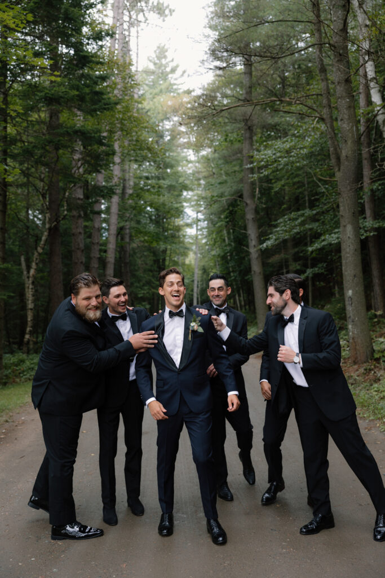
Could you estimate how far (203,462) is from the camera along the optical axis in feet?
12.7

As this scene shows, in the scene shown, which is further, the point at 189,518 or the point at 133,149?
the point at 133,149

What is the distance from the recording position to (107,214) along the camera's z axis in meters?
25.5

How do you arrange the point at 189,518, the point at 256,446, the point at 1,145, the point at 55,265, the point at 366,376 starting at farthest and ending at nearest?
1. the point at 55,265
2. the point at 1,145
3. the point at 366,376
4. the point at 256,446
5. the point at 189,518

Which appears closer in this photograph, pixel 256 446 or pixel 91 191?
pixel 256 446

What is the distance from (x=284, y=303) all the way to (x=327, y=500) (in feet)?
5.87

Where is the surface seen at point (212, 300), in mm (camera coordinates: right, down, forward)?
(242, 142, 5375)

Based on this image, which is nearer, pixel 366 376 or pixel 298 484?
pixel 298 484

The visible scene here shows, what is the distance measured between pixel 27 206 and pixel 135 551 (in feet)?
63.1

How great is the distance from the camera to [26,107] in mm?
13695

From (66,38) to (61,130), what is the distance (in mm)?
3221

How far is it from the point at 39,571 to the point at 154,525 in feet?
3.60

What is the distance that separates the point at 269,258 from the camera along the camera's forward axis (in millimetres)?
23922

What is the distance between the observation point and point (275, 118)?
1886 cm

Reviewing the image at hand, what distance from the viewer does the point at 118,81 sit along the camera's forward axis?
21.0 metres

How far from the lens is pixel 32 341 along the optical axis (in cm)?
1784

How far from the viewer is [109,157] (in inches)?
684

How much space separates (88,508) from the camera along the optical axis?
4.54m

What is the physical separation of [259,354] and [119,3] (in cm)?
1949

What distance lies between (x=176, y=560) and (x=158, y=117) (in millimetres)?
33646

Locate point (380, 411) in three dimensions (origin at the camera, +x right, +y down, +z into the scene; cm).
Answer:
(312, 203, 727)

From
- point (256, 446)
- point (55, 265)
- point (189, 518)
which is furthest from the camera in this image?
point (55, 265)

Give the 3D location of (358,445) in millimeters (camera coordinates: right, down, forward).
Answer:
(1457, 1366, 3846)
